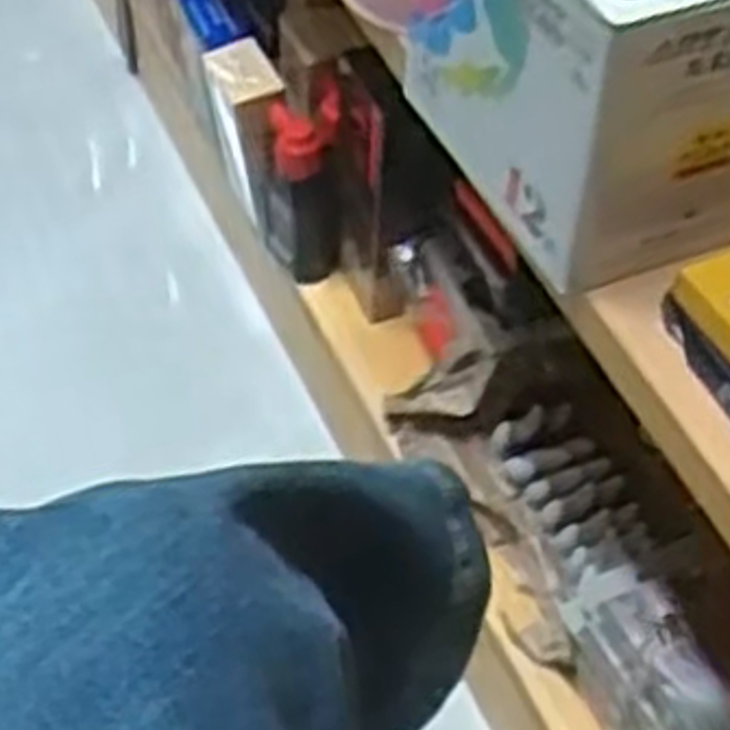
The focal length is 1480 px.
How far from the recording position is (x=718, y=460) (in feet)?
1.852

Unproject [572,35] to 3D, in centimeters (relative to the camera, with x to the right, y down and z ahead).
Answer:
(7.5, -11.9, 53.9)

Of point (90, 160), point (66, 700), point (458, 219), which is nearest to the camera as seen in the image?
point (66, 700)

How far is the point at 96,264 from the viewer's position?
110.0cm

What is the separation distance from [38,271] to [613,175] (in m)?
0.620

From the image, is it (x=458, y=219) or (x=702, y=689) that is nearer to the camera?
(x=702, y=689)

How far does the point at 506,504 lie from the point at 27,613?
1.746ft

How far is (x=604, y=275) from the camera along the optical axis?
2.003 ft

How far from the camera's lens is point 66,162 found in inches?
46.17

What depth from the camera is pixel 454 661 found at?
1.868 ft

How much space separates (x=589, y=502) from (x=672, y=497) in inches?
1.86

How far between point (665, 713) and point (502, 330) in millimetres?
269

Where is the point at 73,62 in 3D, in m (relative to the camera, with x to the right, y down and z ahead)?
(-0.238, -0.247, 1.247)

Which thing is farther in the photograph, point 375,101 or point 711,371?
point 375,101

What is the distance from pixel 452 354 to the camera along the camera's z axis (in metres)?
0.867

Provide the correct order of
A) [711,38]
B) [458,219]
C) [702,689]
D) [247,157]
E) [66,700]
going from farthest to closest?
[247,157] > [458,219] > [702,689] > [711,38] > [66,700]

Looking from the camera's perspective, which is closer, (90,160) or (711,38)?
(711,38)

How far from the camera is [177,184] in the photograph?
3.766 feet

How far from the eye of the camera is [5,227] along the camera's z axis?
112.8cm

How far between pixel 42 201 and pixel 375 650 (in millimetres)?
692

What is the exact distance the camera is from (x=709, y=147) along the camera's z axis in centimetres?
58.4

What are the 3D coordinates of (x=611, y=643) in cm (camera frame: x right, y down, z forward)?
(12.0, 13.6, 71.4)

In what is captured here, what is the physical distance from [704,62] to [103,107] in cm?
76.1
